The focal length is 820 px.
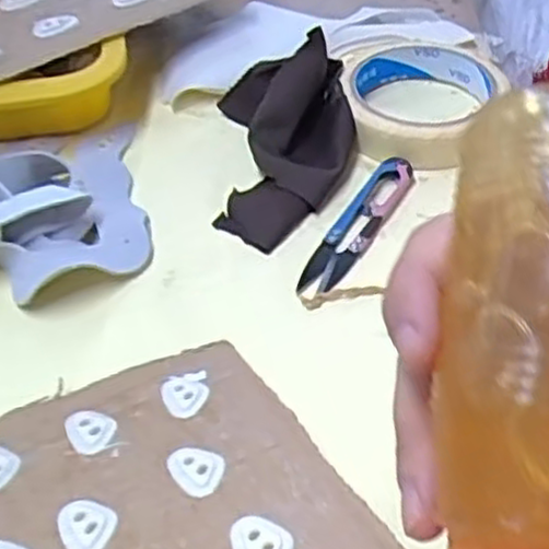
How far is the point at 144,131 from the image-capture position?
462 mm

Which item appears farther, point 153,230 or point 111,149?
point 111,149

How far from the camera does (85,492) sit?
0.949ft

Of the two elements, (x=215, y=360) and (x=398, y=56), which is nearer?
(x=215, y=360)

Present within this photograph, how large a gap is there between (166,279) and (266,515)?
15.1 centimetres

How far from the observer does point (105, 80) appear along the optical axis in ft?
1.424

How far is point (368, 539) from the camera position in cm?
24.9

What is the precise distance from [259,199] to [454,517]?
0.874 feet

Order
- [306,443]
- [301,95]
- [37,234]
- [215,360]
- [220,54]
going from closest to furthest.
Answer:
1. [306,443]
2. [215,360]
3. [37,234]
4. [301,95]
5. [220,54]

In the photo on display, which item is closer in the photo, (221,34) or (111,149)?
(111,149)

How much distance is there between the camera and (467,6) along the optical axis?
1.820 ft

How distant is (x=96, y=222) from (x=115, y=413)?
113 millimetres

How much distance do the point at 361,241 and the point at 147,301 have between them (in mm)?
104

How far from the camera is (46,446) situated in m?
0.313

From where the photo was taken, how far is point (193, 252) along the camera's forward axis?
1.304 feet

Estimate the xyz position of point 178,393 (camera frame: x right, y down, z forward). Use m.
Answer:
(-0.036, 0.045, 0.325)

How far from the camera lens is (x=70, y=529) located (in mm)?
273

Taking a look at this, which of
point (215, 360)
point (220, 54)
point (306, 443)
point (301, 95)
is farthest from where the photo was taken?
point (220, 54)

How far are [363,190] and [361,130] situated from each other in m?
0.047

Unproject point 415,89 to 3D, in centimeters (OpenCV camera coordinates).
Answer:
(8.5, -11.2, 48.7)

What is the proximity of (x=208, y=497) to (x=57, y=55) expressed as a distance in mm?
271

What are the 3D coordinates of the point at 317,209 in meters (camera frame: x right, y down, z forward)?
(0.022, -0.033, 0.412)

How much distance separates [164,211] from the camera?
1.361 feet
